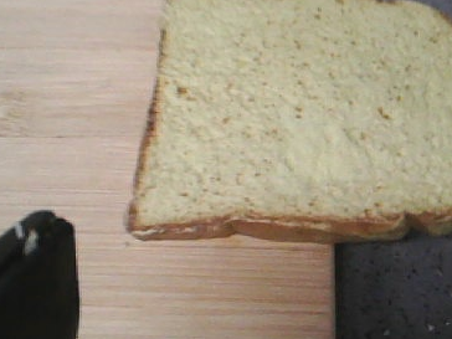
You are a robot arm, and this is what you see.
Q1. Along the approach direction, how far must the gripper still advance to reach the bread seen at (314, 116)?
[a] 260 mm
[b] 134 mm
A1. [b]

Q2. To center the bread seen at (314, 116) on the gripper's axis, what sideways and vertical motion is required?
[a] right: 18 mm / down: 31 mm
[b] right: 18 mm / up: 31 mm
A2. [a]

